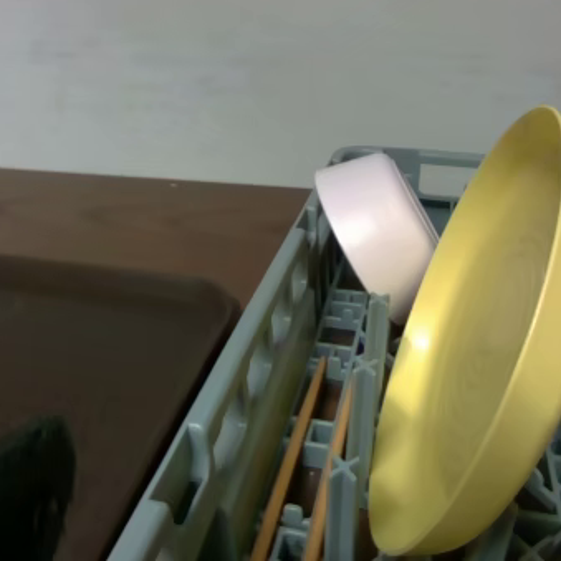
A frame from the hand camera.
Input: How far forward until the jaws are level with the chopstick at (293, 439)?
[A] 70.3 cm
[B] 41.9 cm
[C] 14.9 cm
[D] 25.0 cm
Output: C
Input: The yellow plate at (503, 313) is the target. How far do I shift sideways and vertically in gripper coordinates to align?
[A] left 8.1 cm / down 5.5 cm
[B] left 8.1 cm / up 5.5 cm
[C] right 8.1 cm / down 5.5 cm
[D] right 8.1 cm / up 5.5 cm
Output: C
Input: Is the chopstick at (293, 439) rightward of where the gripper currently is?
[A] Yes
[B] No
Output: B
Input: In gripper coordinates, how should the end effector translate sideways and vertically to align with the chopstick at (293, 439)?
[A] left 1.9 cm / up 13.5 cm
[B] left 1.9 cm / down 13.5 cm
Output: B
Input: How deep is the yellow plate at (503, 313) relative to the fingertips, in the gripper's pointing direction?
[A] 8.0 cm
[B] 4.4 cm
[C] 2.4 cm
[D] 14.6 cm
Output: D
